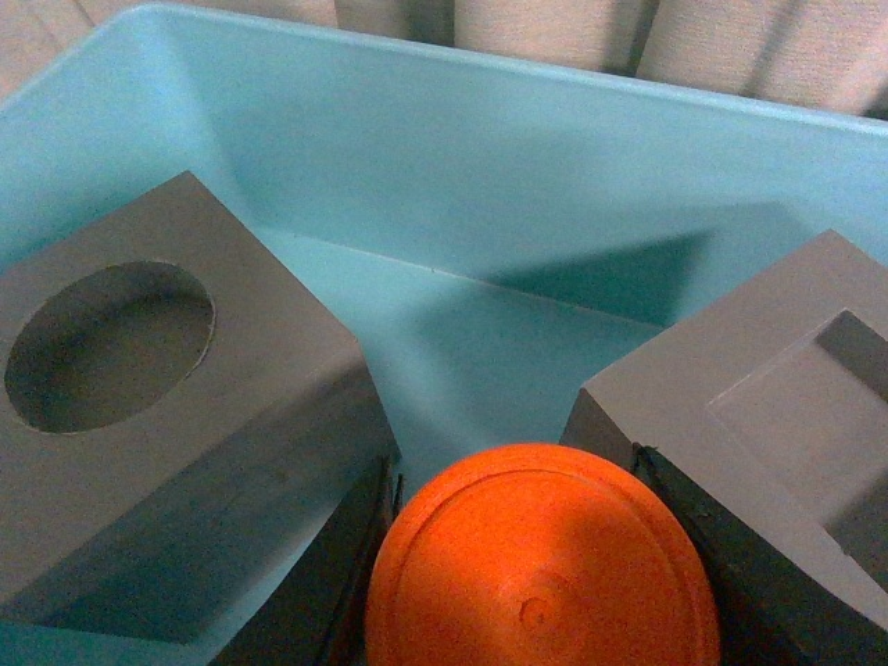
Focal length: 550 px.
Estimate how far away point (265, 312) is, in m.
0.15
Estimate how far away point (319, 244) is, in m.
0.28
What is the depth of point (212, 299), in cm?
15.5
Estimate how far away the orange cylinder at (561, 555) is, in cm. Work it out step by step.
Real size ≈ 4.4 cm
Edge pixels: (378, 555), (698, 555)
Apparent size = 698 - 378 = 320 px
Depth = focal length · real size / apparent size = 550 · 4.4 / 320 = 7.6 cm
